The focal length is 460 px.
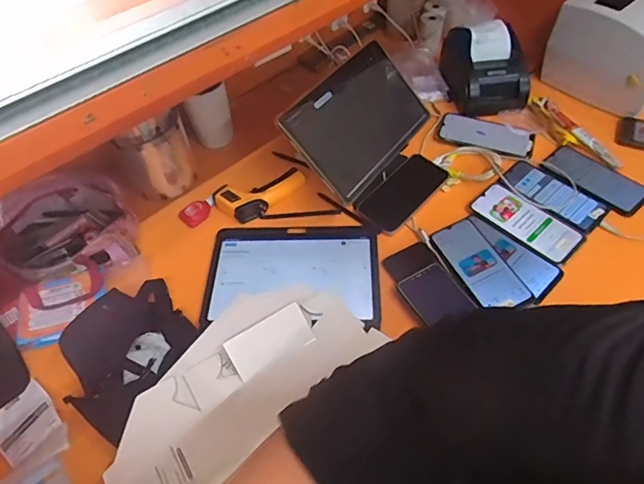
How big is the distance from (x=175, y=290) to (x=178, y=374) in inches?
5.67

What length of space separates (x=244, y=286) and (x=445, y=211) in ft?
1.143

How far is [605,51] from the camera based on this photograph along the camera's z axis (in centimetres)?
82.9

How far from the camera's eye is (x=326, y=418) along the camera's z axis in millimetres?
483

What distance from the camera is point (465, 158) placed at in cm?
79.1

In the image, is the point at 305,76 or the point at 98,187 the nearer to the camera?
the point at 98,187

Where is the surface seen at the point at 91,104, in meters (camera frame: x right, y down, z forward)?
(-0.170, -0.101, 0.342)

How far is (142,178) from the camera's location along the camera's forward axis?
0.831 m

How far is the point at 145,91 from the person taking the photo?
0.361 metres

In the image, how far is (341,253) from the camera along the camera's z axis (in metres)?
0.711

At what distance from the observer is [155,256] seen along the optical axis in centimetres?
73.5

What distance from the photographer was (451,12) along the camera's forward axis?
1.019 metres

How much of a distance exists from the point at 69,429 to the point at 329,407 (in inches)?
12.81

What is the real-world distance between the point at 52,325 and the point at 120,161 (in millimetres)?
311

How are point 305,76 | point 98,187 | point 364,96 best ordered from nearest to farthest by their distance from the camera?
point 98,187 → point 364,96 → point 305,76

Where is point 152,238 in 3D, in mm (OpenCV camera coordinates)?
(-278, -5, 759)

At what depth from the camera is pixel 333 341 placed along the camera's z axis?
2.034ft

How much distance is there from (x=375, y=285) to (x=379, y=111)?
1.080ft

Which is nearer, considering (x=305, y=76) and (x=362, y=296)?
(x=362, y=296)

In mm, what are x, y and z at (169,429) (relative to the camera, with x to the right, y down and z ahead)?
(-181, 223, 549)

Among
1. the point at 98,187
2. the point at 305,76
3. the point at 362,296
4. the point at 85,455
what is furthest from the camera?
the point at 305,76

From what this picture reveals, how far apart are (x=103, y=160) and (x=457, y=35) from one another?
2.321ft
